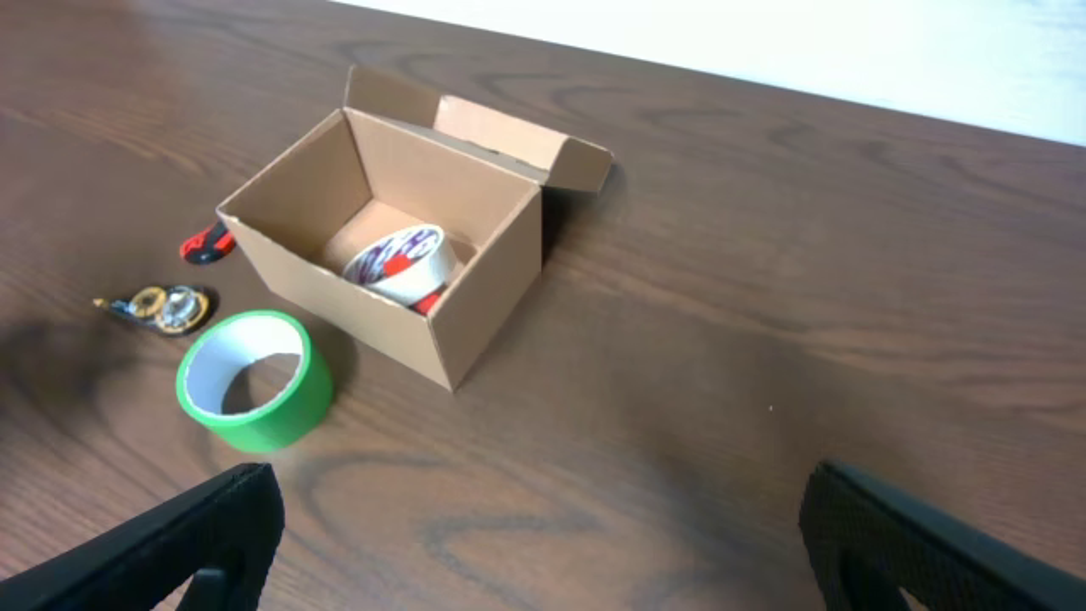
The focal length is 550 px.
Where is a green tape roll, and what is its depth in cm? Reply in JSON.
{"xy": [258, 333], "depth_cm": 40.5}
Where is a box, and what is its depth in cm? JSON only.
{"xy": [416, 158], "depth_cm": 44.4}
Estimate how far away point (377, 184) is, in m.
0.505
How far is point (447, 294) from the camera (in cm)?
33.9
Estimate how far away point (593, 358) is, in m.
0.424
